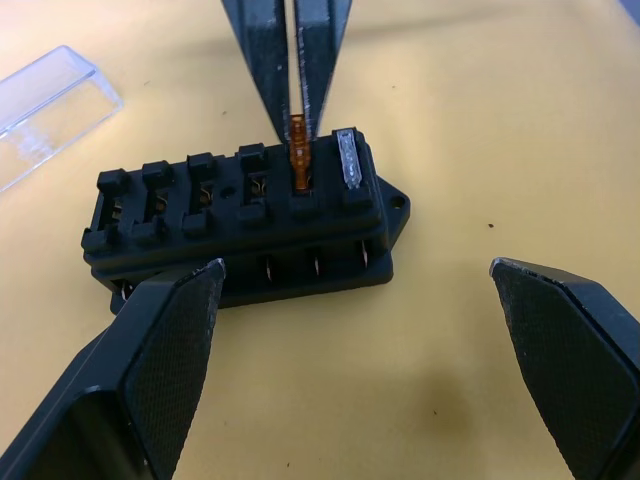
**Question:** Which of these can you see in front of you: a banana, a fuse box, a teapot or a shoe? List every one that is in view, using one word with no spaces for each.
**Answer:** Fusebox

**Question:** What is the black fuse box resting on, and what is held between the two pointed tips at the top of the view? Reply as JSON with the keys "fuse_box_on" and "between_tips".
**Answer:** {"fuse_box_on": "tan surface", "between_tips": "orange-brown fuse"}

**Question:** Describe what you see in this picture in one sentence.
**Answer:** A pair of dark pointed tips holds an orange-brown fuse at a slot of a black fuse box on a tan surface, with a clear plastic cover lying nearby and two dark gripper fingers at the lower edges.

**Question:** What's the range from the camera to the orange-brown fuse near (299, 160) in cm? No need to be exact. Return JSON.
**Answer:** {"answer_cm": 11}

